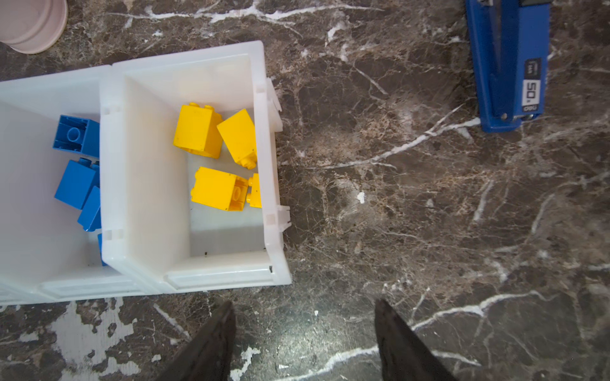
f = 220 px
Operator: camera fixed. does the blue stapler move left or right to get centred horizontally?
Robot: Left
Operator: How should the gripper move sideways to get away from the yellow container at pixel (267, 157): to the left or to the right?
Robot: Right
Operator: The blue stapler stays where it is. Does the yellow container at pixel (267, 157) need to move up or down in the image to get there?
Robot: Up
